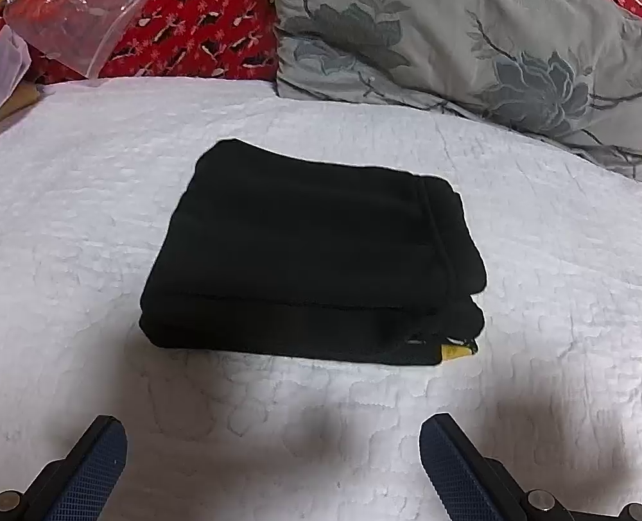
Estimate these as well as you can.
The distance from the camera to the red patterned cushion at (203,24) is 54.2 cm.
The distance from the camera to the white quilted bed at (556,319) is 26.2 cm.
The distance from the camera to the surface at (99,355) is 21.3 cm.
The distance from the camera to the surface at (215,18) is 53.3 cm.
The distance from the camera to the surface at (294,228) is 21.0 cm.
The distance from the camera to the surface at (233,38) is 55.7 cm.
